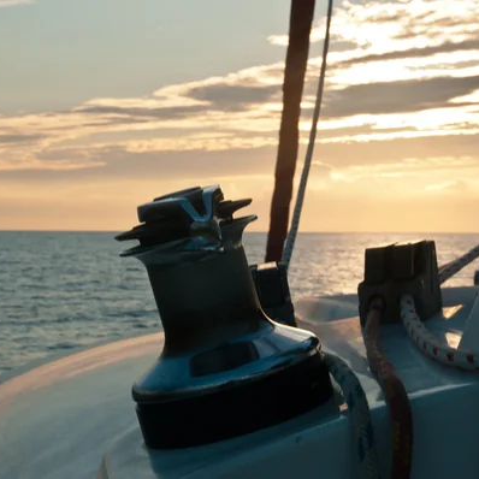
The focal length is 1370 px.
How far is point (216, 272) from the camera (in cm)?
103.4
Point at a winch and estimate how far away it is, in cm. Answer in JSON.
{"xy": [216, 330], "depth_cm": 104.4}
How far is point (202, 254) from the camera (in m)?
1.025
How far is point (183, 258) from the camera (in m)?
1.026
